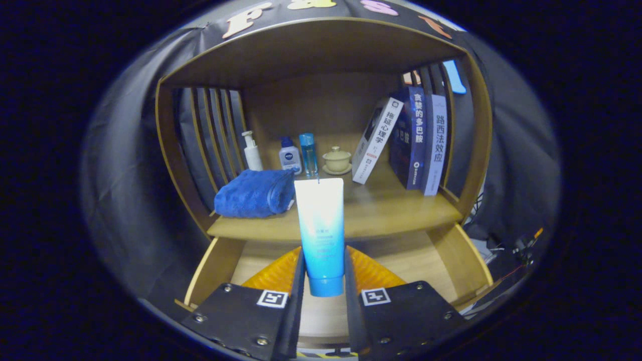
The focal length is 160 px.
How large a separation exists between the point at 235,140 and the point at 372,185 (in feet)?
1.387

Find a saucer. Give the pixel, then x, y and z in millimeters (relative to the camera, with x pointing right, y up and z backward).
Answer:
[337, 173], at (35, 43, -451)

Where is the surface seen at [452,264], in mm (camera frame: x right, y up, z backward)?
(263, -184, -221)

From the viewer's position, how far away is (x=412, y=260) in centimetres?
28.7

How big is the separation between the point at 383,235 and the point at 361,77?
49.6 centimetres

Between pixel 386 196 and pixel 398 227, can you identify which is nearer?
pixel 398 227

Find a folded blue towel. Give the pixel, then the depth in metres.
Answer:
[255,199], 0.299 metres

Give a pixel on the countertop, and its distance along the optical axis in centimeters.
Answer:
(381,210), 30.4 centimeters

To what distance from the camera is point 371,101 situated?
1.406 ft

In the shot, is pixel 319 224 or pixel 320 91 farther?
pixel 320 91

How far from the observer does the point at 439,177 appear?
0.291 m

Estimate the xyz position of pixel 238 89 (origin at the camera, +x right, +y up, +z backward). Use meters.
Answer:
(-0.283, 0.369, -0.391)

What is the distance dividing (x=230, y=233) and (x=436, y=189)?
450 mm

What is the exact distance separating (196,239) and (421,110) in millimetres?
1068

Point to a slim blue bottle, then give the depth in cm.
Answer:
(309, 153), 45.0 cm

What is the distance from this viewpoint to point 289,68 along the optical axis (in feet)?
1.008

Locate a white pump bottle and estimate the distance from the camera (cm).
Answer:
(252,152), 44.4 cm

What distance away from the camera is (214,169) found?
0.341 metres

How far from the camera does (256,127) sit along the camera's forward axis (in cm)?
49.6

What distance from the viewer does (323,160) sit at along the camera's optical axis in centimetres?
53.1

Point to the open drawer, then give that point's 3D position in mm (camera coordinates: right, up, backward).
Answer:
(216,263), at (-228, -185, -255)

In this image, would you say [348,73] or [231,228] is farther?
[348,73]

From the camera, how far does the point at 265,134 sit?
50.9 centimetres
